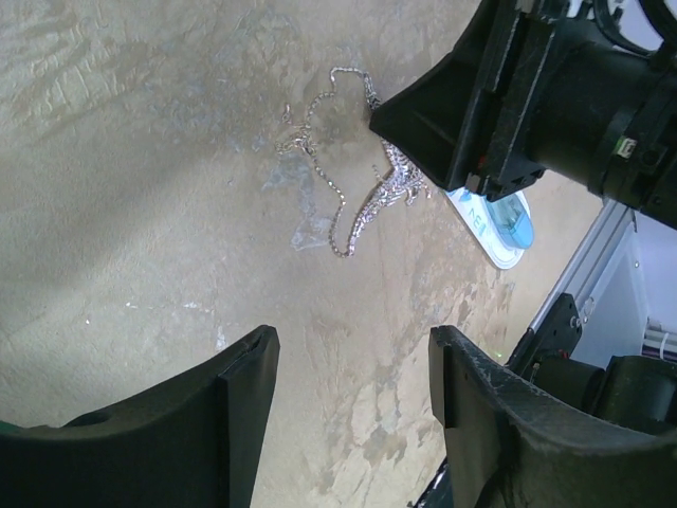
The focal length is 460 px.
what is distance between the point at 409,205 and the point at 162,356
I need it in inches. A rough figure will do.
A straight line from the point at 409,205 to the point at 162,356 would be 7 inches long.
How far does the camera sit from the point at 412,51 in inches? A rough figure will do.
The distance from the camera to the point at 412,51 is 12 inches.
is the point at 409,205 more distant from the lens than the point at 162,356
Yep.
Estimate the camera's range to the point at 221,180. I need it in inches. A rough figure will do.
Looking through the camera, the point at 221,180 is about 9 inches away.
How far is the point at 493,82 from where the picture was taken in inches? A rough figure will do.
The point at 493,82 lies at roughly 7 inches from the camera.
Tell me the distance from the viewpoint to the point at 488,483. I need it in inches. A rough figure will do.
From the viewpoint of this photo, the point at 488,483 is 3 inches away.
